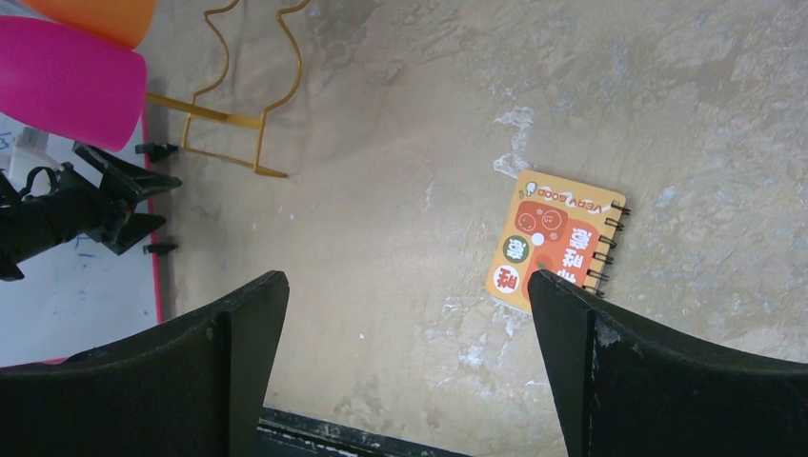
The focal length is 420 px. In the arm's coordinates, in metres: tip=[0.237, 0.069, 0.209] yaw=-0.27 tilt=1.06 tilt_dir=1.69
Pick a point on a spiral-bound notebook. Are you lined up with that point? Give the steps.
Spiral-bound notebook: pixel (565, 213)
Going straight down, the gripper lands at: (559, 264)
Gap right in the image ≈ 0.009 m
Gap up in the image ≈ 0.039 m
Image right, in the arm's axes = (cos(yaw), sin(yaw)) = (cos(-0.27), sin(-0.27)) = (0.964, -0.267)
Image up, in the arm's axes = (-sin(yaw), cos(yaw)) = (0.267, 0.964)
Move = gap right × image right + gap up × image up = 0.009 × (0.964, -0.267) + 0.039 × (0.267, 0.964) = (0.019, 0.035) m
Goal = tip + move = (0.237, 0.069) + (0.019, 0.035) = (0.256, 0.104) m
Length of the move = √(0.019² + 0.035²) = 0.040 m
Lined up (within 0.02 m)? 0.040 ≥ 0.02, so no
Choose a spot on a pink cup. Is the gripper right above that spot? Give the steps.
Pink cup: pixel (71, 76)
Going straight down, the gripper lands at: (559, 264)
Gap right in the image ≈ -0.271 m
Gap up in the image ≈ 0.136 m
Image right, in the arm's axes = (cos(yaw), sin(yaw)) = (cos(-0.27), sin(-0.27)) = (0.964, -0.267)
Image up, in the arm's axes = (-sin(yaw), cos(yaw)) = (0.267, 0.964)
Move = gap right × image right + gap up × image up = -0.271 × (0.964, -0.267) + 0.136 × (0.267, 0.964) = (-0.225, 0.203) m
Goal = tip + move = (0.237, 0.069) + (-0.225, 0.203) = (0.012, 0.272) m
Length of the move = √((-0.225)² + 0.203²) = 0.303 m
Lined up (within 0.02 m)? 0.303 ≥ 0.02, so no
